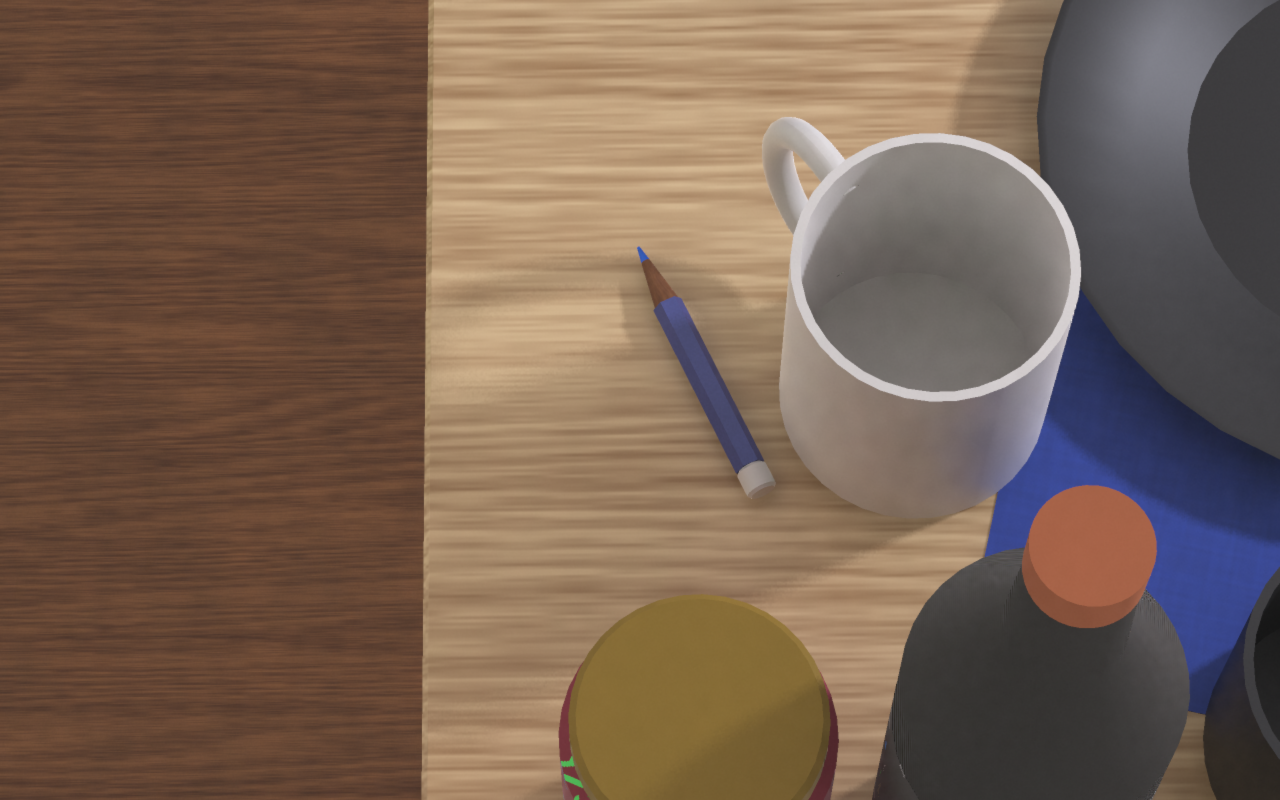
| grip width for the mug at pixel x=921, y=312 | 0.3 ft |
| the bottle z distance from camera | 3.1 ft |
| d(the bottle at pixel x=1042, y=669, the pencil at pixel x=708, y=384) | 1.0 ft |
